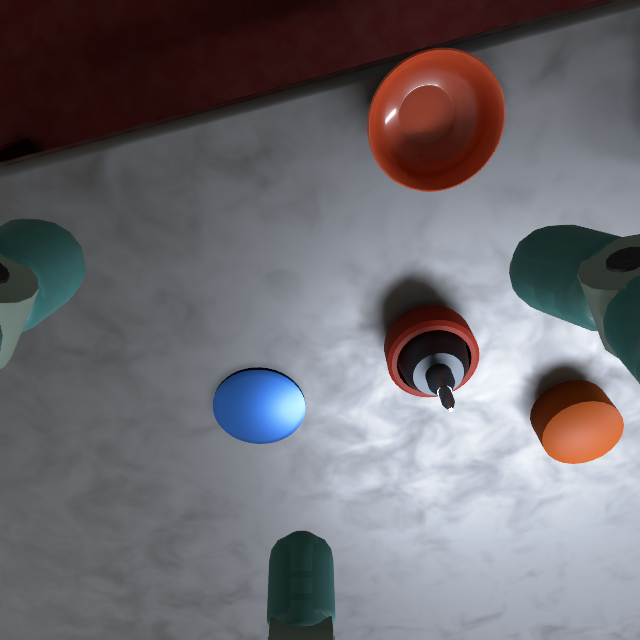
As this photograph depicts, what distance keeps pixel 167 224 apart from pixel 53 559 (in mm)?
521

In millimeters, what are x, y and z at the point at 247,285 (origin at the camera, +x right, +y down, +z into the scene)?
(-74, -35, 586)

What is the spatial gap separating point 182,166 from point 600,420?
1.654ft

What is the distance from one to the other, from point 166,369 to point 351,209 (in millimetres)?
270

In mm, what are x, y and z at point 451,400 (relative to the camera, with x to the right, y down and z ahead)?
(119, 73, 519)

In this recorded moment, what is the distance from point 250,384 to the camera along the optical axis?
2.092 feet

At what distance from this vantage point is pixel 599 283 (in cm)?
9.6

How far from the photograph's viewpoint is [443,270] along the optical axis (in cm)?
58.3

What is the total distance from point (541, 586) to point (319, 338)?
0.53 meters

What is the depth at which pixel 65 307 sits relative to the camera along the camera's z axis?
594 mm

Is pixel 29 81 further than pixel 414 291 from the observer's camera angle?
Yes

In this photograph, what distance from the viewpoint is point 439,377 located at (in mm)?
541

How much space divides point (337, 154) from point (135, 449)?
1.382 ft

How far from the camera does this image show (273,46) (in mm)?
1237

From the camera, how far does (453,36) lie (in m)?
1.24

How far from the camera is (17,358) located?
0.62 meters

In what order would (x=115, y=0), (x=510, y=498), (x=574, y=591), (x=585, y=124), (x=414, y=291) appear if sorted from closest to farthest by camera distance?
(x=585, y=124) < (x=414, y=291) < (x=510, y=498) < (x=574, y=591) < (x=115, y=0)

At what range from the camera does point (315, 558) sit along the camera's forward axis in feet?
0.51

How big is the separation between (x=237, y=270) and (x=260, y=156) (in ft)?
0.38

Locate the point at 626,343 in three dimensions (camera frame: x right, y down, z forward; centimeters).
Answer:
(4.7, 0.4, 8.8)

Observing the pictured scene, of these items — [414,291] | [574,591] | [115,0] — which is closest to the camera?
[414,291]

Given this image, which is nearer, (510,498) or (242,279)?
(242,279)
